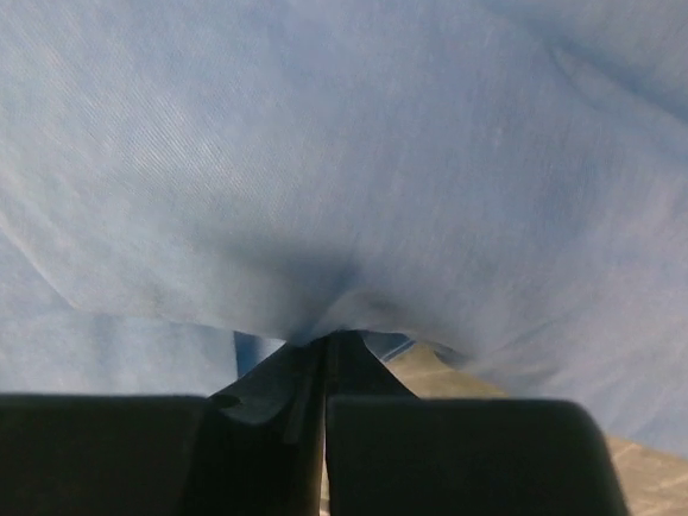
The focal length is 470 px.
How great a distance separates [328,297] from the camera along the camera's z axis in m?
0.114

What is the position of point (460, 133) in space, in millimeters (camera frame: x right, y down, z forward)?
(25, -26, 99)

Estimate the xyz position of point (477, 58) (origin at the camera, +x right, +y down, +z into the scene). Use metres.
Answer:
(0.027, -0.040, 0.093)

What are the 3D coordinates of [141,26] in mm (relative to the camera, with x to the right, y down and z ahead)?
(-37, -43, 85)

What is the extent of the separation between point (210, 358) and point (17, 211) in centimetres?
6.1

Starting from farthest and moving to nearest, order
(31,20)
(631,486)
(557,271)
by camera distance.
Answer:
(631,486)
(557,271)
(31,20)

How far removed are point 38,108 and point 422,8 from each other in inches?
3.05

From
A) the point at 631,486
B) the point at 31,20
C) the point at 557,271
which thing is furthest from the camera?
the point at 631,486

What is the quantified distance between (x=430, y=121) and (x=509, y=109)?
0.68 inches

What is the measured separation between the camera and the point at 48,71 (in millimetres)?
88

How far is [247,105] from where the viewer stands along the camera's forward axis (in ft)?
0.303

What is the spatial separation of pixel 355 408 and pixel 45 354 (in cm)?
13.3

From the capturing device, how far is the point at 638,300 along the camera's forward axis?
4.77 inches

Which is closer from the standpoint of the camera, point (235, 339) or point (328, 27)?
point (328, 27)

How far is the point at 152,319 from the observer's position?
0.416ft

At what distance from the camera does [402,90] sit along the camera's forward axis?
0.094 metres

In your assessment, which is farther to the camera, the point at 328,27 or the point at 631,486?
the point at 631,486

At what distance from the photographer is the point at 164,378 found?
0.448 ft

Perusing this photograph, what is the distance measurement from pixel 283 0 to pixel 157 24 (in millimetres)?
24

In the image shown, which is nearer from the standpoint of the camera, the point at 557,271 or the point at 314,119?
the point at 314,119

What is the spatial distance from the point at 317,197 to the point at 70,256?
6.3cm

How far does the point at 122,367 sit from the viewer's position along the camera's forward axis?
0.441ft

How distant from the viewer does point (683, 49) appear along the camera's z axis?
96 mm
